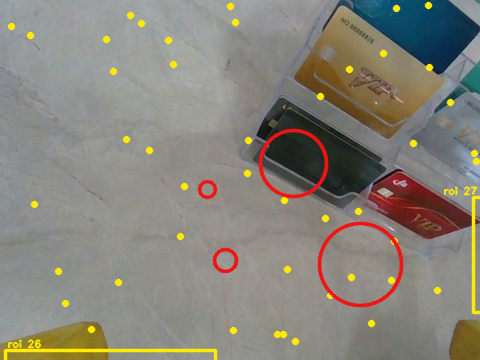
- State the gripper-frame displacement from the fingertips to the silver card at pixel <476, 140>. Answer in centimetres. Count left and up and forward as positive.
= -14.9, +0.9, +18.1
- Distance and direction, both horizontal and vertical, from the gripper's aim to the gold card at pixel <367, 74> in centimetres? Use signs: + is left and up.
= -6.1, +5.4
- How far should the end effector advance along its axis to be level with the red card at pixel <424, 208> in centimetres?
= 18.0
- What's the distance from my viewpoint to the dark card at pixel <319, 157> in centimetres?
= 24.9
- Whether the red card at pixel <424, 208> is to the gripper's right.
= Yep
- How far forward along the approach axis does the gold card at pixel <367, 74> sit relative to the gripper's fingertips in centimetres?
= 17.6
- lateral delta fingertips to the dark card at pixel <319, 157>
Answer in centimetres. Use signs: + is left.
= -3.2
